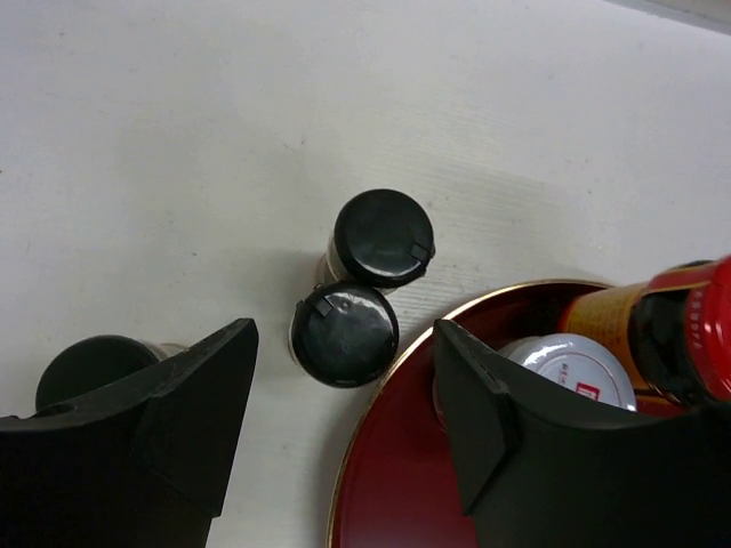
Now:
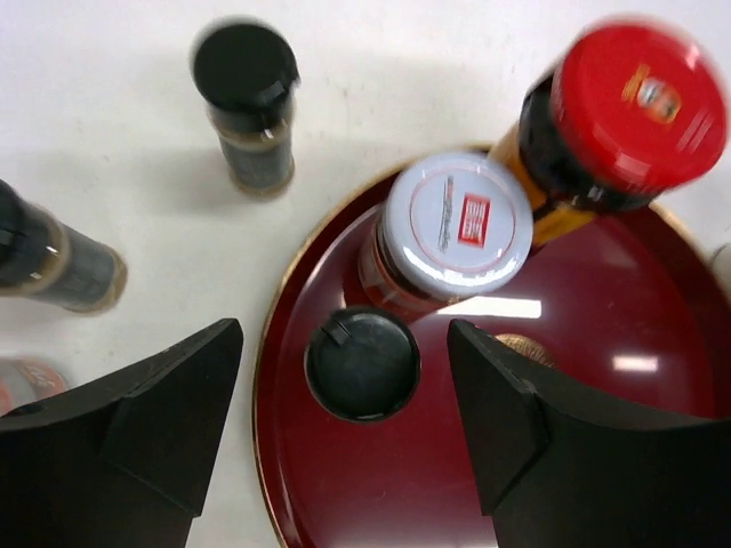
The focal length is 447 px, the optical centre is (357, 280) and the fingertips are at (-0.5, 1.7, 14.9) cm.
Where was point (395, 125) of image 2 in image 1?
[477, 243]
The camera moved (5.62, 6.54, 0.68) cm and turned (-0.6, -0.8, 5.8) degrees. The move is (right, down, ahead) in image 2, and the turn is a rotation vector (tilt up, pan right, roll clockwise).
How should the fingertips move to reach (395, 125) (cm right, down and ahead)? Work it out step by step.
Same point in image 1: (477, 243)
Lens distortion: small
Corrected for the turn = (477, 243) rotated by (0.6, 0.8, -5.8) degrees = (479, 226)
Disparity in y = 226 − 125 = 101 px
Pixels from centre = 226 − 280 = -54 px
Depth = (focal length × move down − pixels from centre × move ahead) ÷ disparity = (447 × 6.54 − (-54) × 0.68) ÷ 101 = (2923.38 − (-36.72)) ÷ 101 = 2960.1 ÷ 101 = 29.3 cm
Right of the camera ≈ 2.6 cm
Down from the camera ≈ -10.3 cm
From the fingertips = (right, down, depth) − fingertips = (2.6, -10.3, 29.3) − (-0.5, 1.7, 14.9) = (3.1, -12.0, 14.4) cm
Between the fingers? no
